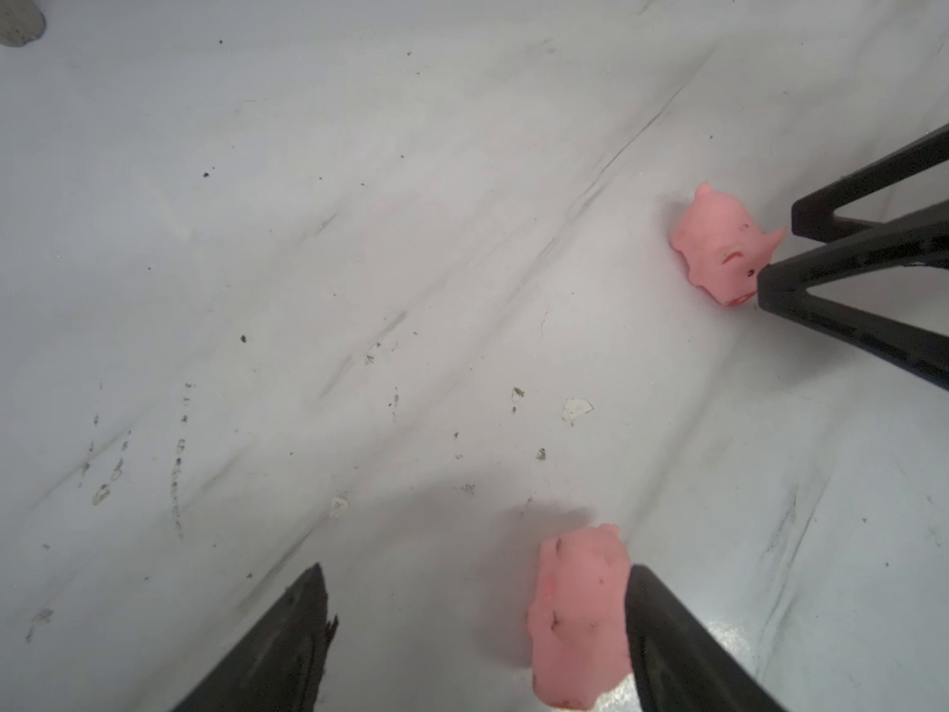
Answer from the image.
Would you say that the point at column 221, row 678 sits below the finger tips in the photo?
yes
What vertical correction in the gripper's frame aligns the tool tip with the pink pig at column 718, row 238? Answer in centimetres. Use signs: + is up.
5.3
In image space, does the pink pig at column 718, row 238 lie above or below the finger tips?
above
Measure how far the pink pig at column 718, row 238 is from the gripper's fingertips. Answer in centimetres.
15.6
